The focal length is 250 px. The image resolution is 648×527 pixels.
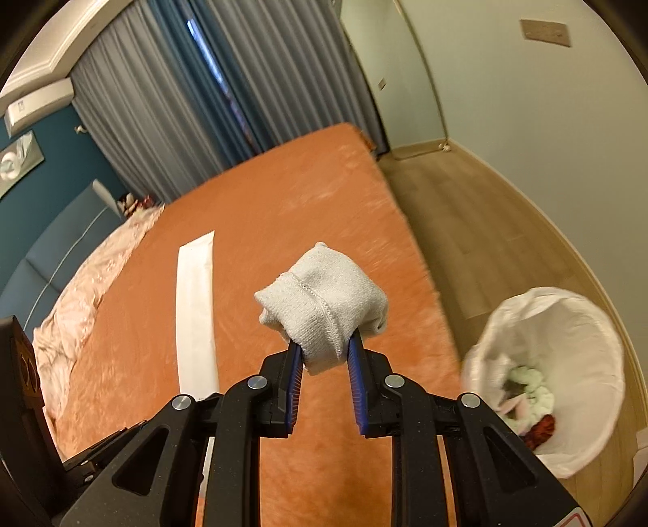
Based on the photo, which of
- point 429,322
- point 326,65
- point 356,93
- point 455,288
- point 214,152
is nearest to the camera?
point 429,322

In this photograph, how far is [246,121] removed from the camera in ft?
5.14

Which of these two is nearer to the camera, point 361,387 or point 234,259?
point 361,387

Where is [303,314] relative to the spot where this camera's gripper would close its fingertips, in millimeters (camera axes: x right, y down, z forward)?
(-11, -18, -20)

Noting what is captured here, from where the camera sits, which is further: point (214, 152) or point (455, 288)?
point (214, 152)

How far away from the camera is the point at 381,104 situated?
1532mm

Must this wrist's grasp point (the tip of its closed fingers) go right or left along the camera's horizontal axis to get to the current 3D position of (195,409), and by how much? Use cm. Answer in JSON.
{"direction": "left", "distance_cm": 4.3}

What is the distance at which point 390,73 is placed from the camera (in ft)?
4.48

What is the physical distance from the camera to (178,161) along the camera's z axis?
5.709 feet

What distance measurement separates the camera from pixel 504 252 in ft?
2.92

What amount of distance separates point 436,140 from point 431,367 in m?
1.99

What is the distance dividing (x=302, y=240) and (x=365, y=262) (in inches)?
7.29

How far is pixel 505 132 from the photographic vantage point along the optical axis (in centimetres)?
88.9

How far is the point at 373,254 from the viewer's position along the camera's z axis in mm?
467

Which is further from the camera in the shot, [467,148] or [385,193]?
[467,148]

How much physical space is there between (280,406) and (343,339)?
4.5 cm

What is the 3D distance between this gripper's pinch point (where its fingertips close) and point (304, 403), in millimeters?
240

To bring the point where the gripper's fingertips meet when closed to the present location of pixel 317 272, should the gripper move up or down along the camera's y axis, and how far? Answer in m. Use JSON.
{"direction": "up", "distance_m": 0.036}

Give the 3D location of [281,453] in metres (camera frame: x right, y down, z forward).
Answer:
(-0.059, 0.244, 0.272)

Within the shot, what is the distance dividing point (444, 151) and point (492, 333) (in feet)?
6.13

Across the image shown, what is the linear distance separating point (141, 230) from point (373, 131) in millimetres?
1833

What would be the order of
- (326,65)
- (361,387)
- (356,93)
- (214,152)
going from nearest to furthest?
(361,387) → (326,65) → (356,93) → (214,152)

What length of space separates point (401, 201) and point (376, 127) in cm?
76.2

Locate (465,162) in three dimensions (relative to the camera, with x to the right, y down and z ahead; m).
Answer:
(0.969, -0.760, 1.432)

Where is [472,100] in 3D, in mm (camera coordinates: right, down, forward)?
(864, -1015, 1033)

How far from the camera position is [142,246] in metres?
1.17

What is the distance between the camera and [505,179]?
108.2cm
